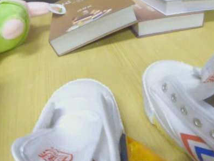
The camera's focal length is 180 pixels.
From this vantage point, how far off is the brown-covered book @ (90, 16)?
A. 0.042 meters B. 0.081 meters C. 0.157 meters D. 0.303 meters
D. 0.303 meters
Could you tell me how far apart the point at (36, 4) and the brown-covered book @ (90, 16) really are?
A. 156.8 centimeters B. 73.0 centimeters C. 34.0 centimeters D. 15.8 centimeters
D. 15.8 centimeters
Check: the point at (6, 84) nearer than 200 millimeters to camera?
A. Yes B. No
B. No
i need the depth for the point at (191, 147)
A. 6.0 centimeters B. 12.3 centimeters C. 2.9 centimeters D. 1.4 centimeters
B. 12.3 centimeters
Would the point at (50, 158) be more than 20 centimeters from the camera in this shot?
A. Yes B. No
B. No
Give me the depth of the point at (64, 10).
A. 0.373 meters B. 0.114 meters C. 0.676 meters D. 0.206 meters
A. 0.373 meters
